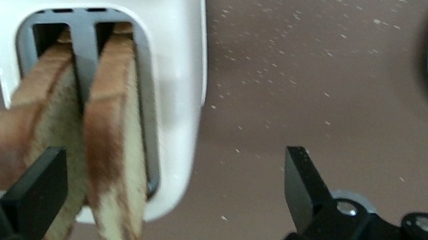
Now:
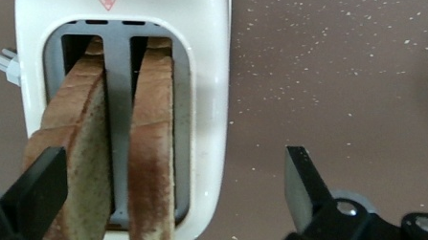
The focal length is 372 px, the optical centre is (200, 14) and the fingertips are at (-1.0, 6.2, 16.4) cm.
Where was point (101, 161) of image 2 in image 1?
[75, 139]
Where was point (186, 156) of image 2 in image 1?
[153, 132]
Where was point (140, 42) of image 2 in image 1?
[104, 28]
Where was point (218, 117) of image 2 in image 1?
[184, 96]
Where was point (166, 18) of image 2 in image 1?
[125, 4]
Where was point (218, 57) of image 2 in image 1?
[179, 39]
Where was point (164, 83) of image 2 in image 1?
[122, 63]
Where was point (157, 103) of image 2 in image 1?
[113, 80]
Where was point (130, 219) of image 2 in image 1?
[90, 183]
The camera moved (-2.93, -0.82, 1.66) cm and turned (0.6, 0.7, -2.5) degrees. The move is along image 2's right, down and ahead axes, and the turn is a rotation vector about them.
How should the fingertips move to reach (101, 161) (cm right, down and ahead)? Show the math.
Same point in image 1: (75, 139)
Lens distortion: small
With the camera's turn undone = (75, 139) rotated by (-0.6, -0.7, 2.5) degrees = (64, 138)
Shift in x = 64 - 101 = -37 px
Pixels from centre = 64 - 200 = -136 px
Depth = (focal length * move right - pixels from centre * move ahead) / shift = (372 * (-2.93) - (-136) * 1.66) / (-37) = (-1089.96 - (-225.76)) / (-37) = -864.2 / (-37) = 23.4 cm
Right of the camera = (x - centre x) * depth / focal length = (101 - 200) * 23.4 / 372 = -6.2 cm
Down from the camera = (y - centre y) * depth / focal length = (161 - 14) * 23.4 / 372 = 9.2 cm
From the fingertips = (right, down, depth) - fingertips = (-6.2, 9.2, 23.4) - (-1.0, 6.2, 16.4) = (-5.2, 3.0, 7.0) cm
Between the fingers? no
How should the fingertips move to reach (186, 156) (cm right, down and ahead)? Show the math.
Same point in image 1: (153, 132)
Lens distortion: small
With the camera's turn undone = (153, 132) rotated by (-0.6, -0.7, 2.5) degrees = (143, 134)
Shift in x = 143 - 186 = -43 px
Pixels from centre = 143 - 200 = -57 px
Depth = (focal length * move right - pixels from centre * move ahead) / shift = (372 * (-2.93) - (-57) * 1.66) / (-43) = (-1089.96 - (-94.62)) / (-43) = -995.34 / (-43) = 23.1 cm
Right of the camera = (x - centre x) * depth / focal length = (186 - 200) * 23.1 / 372 = -0.9 cm
Down from the camera = (y - centre y) * depth / focal length = (156 - 14) * 23.1 / 372 = 8.8 cm
From the fingertips = (right, down, depth) - fingertips = (-0.9, 8.8, 23.1) - (-1.0, 6.2, 16.4) = (0.1, 2.6, 6.7) cm
Between the fingers? no
